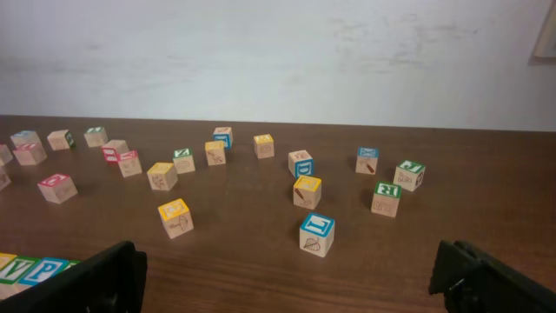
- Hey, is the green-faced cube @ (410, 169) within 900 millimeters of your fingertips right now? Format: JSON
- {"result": true}
